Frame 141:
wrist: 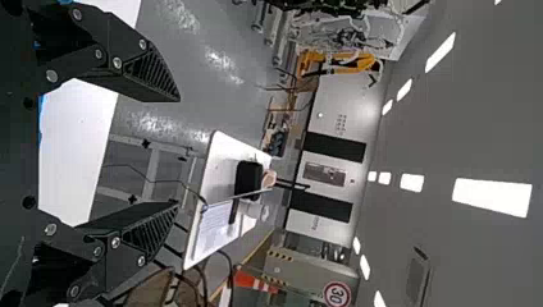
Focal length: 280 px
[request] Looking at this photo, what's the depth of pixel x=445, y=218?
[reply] The camera is 3.42 m from pixel x=445, y=218.
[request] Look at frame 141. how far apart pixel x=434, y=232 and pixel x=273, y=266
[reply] Just about 5.14 m.
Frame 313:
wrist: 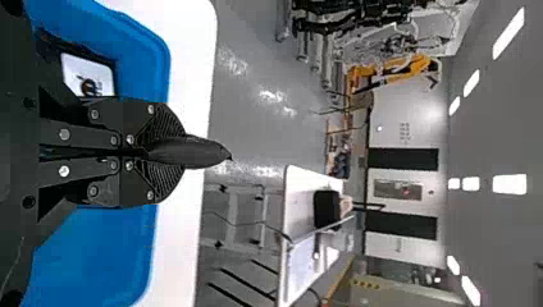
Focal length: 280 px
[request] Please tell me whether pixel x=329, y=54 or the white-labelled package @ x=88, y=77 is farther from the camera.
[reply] Pixel x=329, y=54 lies farther out.
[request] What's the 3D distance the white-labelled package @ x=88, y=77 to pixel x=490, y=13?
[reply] They're about 7.13 m apart.
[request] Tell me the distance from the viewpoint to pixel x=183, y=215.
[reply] 0.50 m from the camera.
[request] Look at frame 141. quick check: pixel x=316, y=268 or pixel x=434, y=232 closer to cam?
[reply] Pixel x=434, y=232, it seems.
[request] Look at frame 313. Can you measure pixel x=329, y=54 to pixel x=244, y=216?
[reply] 3.01 m or so.
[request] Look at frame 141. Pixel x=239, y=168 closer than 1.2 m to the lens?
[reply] no
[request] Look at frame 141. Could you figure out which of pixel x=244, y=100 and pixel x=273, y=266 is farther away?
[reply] Pixel x=273, y=266 is further away.
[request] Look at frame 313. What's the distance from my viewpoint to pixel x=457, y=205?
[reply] 7.13 m or so.
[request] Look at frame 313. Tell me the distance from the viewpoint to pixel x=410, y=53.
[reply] It's 3.67 m away.
